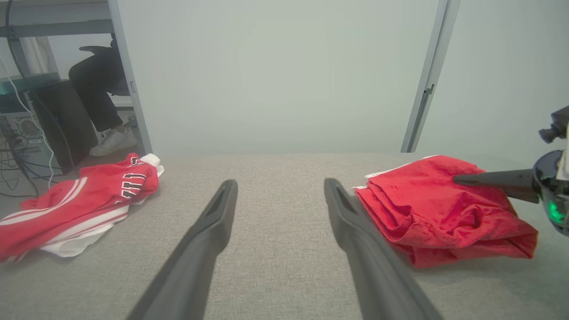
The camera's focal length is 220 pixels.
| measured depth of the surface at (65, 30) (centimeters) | 72.2 |
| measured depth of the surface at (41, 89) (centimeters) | 100.9 |
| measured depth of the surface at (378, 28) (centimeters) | 66.2 |
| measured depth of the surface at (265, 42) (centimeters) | 66.0 |
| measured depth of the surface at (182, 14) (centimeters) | 60.9 |
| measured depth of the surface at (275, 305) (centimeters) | 20.4 |
